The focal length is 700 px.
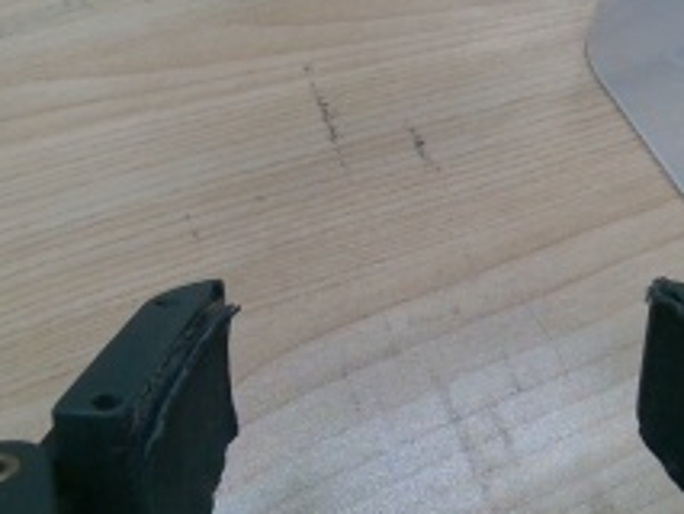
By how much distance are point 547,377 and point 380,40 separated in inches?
4.42

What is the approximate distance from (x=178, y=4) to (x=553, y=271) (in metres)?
0.142

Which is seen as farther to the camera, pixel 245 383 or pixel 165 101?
pixel 165 101

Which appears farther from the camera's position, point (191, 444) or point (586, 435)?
point (586, 435)

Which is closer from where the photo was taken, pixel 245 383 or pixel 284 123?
pixel 245 383

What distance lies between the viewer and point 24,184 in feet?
0.622

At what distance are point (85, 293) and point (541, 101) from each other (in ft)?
0.432

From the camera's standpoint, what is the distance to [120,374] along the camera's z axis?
0.075 metres

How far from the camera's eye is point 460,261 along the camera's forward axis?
0.560ft

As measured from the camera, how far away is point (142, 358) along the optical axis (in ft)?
0.258

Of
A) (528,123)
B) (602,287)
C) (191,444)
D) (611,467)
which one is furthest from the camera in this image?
(528,123)

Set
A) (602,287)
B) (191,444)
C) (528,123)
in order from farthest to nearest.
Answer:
(528,123), (602,287), (191,444)

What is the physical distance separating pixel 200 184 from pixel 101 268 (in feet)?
0.110

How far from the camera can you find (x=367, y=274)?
0.560 feet

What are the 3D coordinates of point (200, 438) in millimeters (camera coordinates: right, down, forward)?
(-18, 23, 87)

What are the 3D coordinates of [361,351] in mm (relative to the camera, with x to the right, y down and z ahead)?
(5, 22, 161)

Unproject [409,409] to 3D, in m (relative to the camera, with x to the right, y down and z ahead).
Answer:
(0.015, 0.034, 0.153)

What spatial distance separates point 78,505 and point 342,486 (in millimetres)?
84

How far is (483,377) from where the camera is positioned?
156 millimetres

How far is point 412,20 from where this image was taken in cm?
21.3

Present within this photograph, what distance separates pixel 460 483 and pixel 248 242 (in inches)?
3.06

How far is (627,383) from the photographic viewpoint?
0.153 m

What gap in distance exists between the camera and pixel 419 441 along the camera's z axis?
149 millimetres
